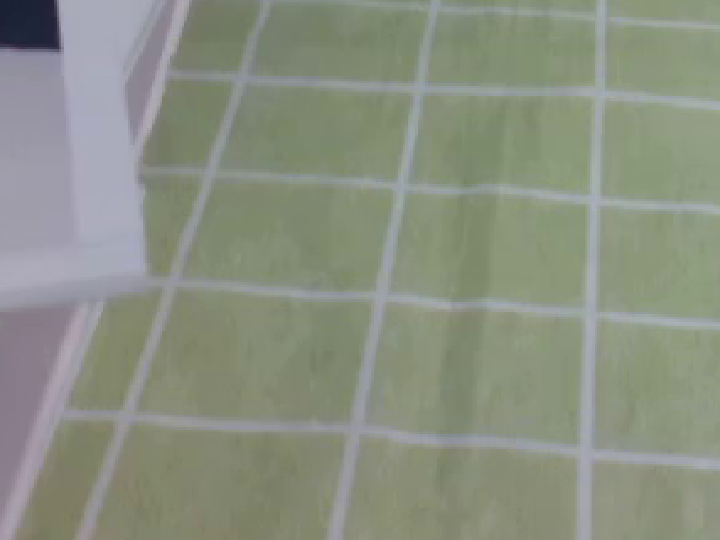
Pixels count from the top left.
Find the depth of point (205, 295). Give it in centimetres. It's about 32.3 cm away.
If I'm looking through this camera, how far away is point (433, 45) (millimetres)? 382 mm.
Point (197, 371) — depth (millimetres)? I'd say 309 mm.
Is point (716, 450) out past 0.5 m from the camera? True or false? False.
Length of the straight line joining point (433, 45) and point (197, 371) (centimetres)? About 12.0 cm, straight-line.
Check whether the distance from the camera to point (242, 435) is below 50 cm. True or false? True.
